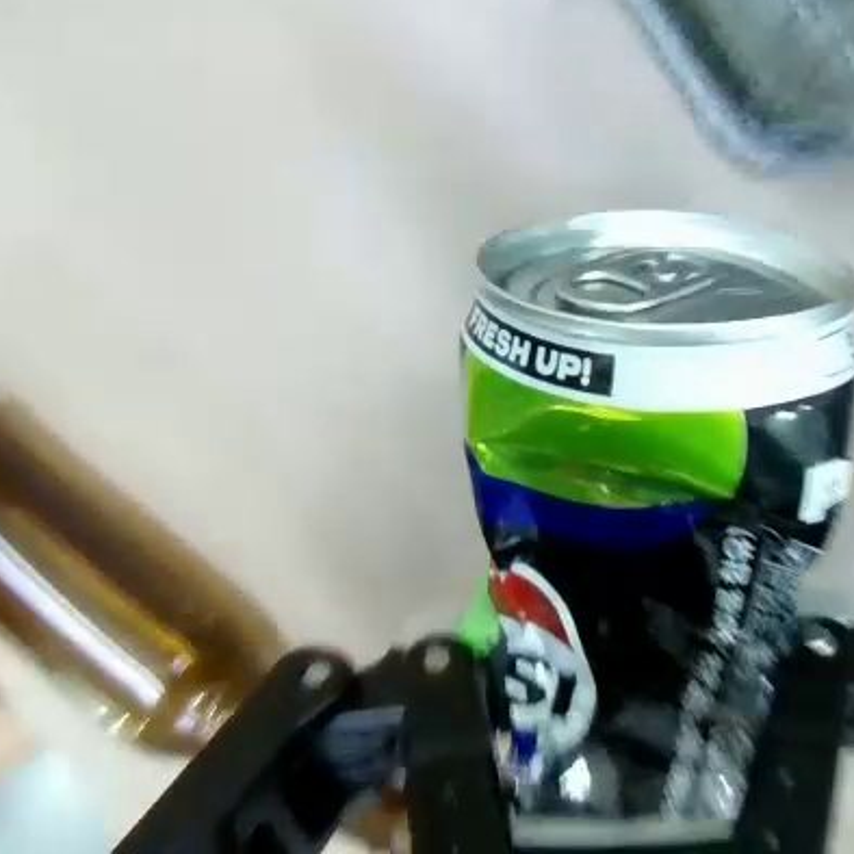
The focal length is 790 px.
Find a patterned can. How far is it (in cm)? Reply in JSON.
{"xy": [662, 360], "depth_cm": 9.5}
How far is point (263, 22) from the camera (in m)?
0.194
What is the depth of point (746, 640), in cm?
10.0
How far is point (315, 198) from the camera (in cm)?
20.4
